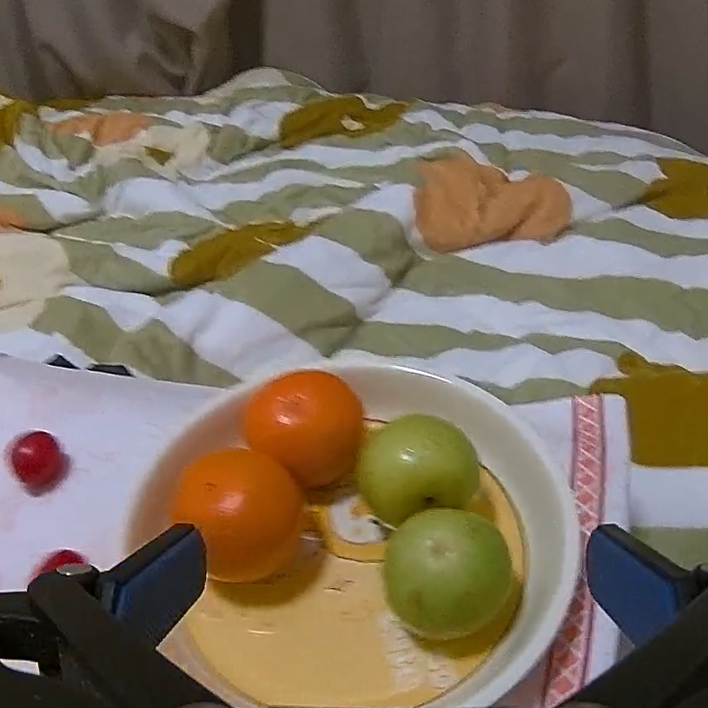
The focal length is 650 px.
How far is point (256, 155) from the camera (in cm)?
106.8
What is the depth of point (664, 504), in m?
0.429
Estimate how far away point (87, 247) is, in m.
0.818
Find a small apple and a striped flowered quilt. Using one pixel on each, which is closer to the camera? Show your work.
Small apple: pixel (418, 461), depth ≈ 26.8 cm
Striped flowered quilt: pixel (89, 179), depth ≈ 96.6 cm
Compare the depths: 26.8 < 96.6
Answer: small apple
